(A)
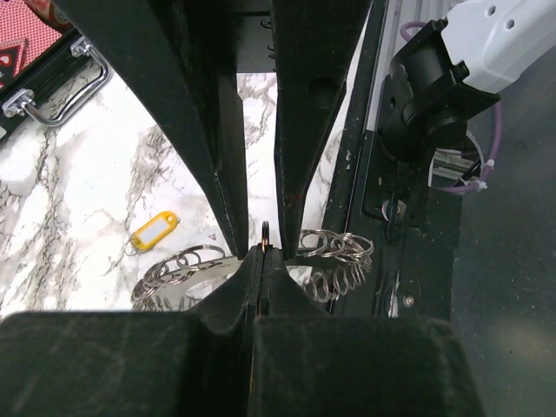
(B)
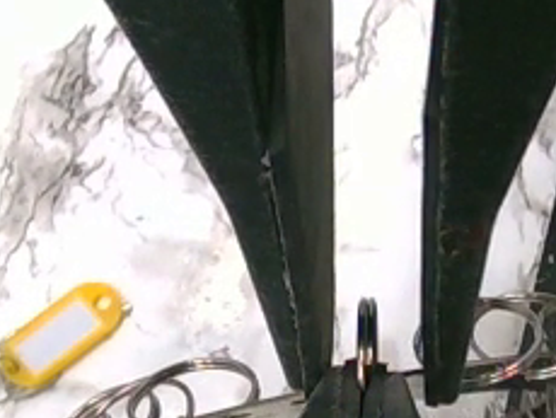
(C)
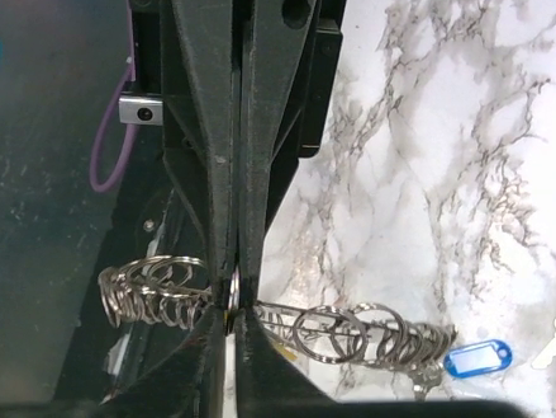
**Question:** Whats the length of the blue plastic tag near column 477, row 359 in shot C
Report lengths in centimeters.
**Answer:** 5 cm

